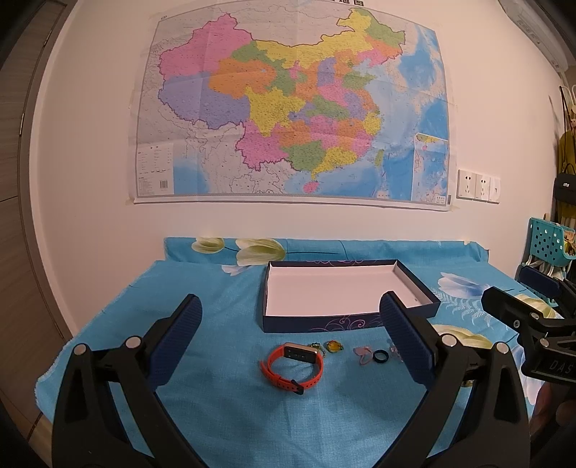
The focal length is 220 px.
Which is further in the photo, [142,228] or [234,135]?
[142,228]

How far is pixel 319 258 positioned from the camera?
1.775 ft

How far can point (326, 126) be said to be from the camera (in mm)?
480

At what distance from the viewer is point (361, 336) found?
28.5 cm

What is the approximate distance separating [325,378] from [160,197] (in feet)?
1.867

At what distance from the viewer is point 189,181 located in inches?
20.37

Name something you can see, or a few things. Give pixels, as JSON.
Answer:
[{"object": "orange fitness band", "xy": [292, 370]}]

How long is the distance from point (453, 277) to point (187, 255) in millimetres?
682

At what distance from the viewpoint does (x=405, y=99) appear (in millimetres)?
453

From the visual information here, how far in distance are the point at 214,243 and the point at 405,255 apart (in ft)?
1.669

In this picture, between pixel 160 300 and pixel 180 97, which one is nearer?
pixel 160 300

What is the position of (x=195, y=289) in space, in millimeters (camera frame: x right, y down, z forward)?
(-180, 110, 386)

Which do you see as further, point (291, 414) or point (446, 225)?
point (446, 225)

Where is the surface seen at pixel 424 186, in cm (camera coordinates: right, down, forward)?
(37.1, -12.6, 52.2)

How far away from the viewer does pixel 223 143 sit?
19.41 inches

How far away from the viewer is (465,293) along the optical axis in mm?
356

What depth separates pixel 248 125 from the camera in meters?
0.481

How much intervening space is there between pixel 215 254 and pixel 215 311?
0.232 meters
